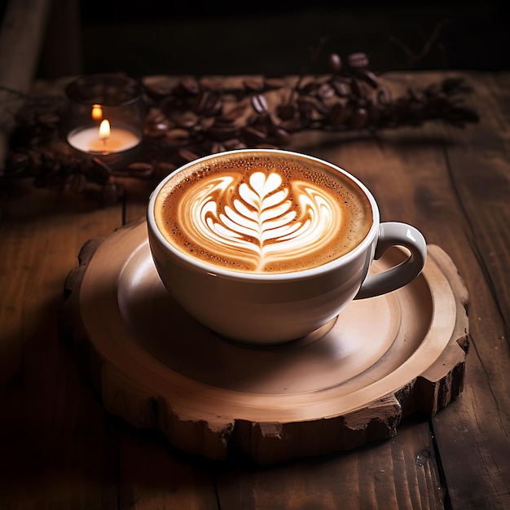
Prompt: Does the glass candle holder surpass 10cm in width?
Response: No

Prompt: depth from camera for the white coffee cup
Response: Around 52.8cm

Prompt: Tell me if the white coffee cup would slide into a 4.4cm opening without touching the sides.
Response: No

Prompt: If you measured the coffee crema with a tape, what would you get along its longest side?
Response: Around 10.9cm

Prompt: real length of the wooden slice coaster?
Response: Around 19.3cm

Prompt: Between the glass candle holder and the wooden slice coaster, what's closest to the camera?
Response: The wooden slice coaster

